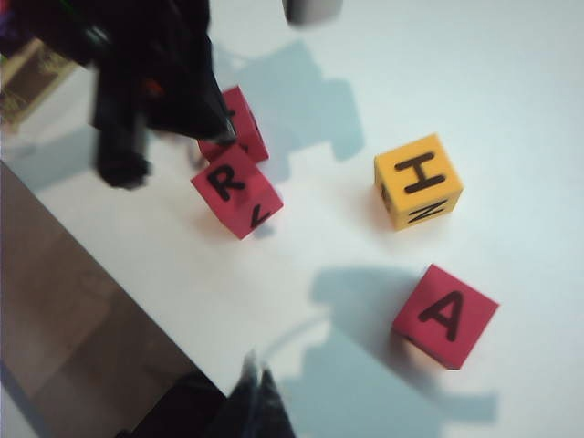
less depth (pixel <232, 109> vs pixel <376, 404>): pixel <376, 404>
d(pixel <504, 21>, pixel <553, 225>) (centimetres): 20.3
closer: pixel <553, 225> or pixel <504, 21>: pixel <553, 225>
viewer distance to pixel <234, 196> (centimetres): 33.5
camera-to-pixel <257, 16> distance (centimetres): 45.7
